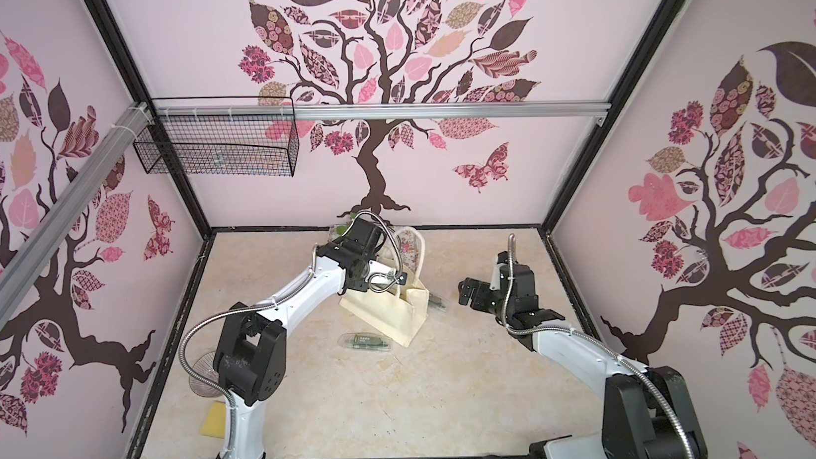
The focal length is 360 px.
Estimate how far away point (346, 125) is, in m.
0.996
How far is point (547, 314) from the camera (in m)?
0.665
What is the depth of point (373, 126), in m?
1.006
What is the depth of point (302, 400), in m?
0.869
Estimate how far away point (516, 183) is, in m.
1.173
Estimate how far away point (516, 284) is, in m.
0.697
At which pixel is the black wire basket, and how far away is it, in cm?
(224, 129), 95.1 cm
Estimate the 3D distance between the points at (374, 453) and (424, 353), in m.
0.272
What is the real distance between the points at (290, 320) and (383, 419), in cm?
43.8
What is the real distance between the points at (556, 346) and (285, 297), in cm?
44.4
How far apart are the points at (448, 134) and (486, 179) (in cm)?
22.6
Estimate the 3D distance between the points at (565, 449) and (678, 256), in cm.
48.8
